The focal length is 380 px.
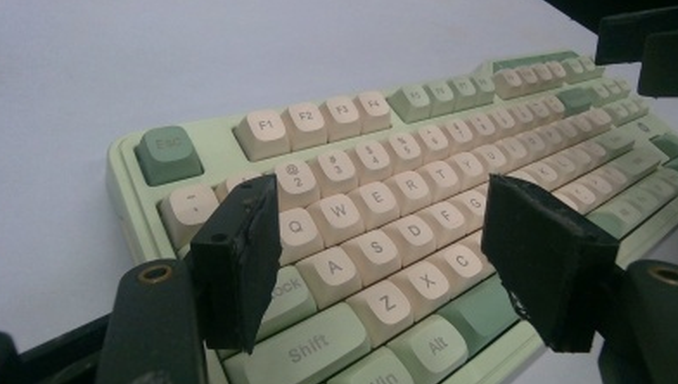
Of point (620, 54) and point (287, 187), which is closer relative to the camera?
point (287, 187)

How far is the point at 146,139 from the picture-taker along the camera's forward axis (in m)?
0.131

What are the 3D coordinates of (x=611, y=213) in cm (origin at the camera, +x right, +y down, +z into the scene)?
(13.8, 1.1, 18.6)

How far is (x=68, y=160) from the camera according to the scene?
165 mm

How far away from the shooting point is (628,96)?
0.287 metres

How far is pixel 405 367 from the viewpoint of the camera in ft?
0.363

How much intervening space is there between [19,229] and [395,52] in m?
0.267

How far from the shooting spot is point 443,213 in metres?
0.154

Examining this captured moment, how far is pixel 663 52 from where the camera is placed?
5.32 inches

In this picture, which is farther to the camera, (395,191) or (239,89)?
(239,89)

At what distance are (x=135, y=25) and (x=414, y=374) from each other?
0.853 feet

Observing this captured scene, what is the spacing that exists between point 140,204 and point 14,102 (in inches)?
4.34

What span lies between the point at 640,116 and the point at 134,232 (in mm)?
341

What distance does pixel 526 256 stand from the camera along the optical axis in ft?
0.235

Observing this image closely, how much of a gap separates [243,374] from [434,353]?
0.058 m

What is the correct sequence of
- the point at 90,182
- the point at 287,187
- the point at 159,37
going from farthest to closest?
1. the point at 159,37
2. the point at 90,182
3. the point at 287,187

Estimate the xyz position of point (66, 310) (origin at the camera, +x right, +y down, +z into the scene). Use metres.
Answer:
(-0.092, 0.040, 0.127)

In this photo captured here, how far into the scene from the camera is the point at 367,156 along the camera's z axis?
0.160 metres

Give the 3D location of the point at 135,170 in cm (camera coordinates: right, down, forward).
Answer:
(-7.2, -0.8, 13.4)

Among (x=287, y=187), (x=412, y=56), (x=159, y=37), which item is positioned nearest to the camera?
(x=287, y=187)

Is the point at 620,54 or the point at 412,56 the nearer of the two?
the point at 620,54

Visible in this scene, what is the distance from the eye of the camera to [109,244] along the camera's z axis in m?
0.145

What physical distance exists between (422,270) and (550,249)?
7.2 centimetres
